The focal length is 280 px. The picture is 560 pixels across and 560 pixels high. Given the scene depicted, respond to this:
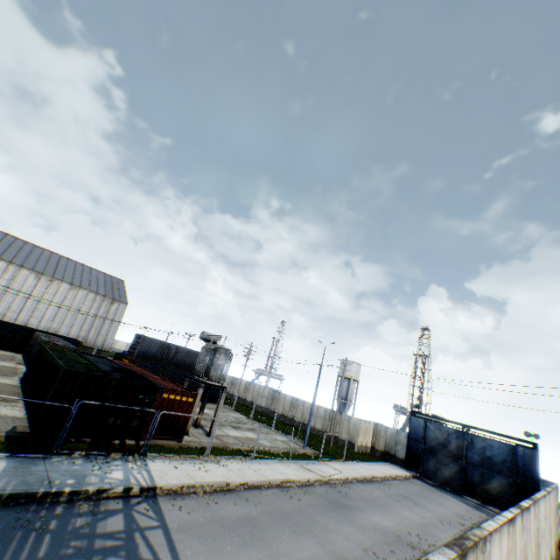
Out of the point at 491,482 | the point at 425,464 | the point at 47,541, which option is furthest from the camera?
the point at 425,464

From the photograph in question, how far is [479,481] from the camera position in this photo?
2667cm

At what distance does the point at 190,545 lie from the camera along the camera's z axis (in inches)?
345

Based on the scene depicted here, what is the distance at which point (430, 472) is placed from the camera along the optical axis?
2944 cm

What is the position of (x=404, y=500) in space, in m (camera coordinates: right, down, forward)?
(8.77, 15.53, 19.69)

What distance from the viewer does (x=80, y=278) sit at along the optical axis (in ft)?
178

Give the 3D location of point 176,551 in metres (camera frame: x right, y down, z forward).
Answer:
(-3.08, 8.07, 8.31)

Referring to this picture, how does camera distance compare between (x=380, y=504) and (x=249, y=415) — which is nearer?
(x=380, y=504)

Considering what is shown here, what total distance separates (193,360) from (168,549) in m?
32.1

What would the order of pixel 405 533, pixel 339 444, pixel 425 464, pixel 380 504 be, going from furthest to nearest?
pixel 339 444 > pixel 425 464 > pixel 380 504 > pixel 405 533

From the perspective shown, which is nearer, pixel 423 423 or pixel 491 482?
pixel 491 482

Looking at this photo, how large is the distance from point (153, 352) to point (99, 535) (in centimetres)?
2944

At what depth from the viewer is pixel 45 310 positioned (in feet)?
153

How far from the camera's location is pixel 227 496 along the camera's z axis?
501 inches

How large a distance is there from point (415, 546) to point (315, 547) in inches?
237

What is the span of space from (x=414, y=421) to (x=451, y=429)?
146 inches

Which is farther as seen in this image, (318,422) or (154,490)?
(318,422)

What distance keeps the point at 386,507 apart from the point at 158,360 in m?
29.0

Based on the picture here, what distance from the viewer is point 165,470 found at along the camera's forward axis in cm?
1315

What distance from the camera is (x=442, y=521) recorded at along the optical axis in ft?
58.1

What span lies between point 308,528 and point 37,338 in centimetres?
3484

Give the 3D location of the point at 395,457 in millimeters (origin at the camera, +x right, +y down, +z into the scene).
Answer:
(13276, 20290, 32062)

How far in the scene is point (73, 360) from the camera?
18.7 meters
